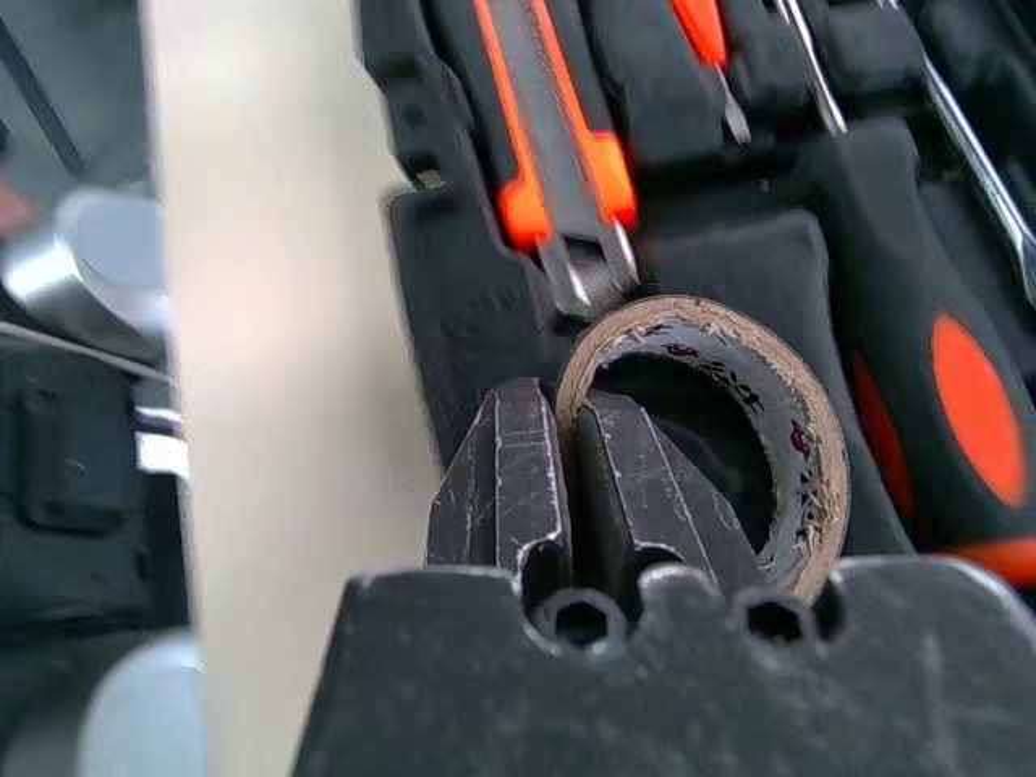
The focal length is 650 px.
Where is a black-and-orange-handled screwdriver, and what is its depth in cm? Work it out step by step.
Location: (515, 52)
Opposite edges: (491, 167), (612, 127)
Apparent size = sqrt((612 - 491)^2 + (167 - 127)^2) = 127 px
Real size ≈ 2.8 cm
Depth = focal length * real size / apparent size = 650 * 2.8 / 127 = 14.3 cm
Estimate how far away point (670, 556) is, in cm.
6.1
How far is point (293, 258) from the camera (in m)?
0.17
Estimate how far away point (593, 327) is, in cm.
10.6
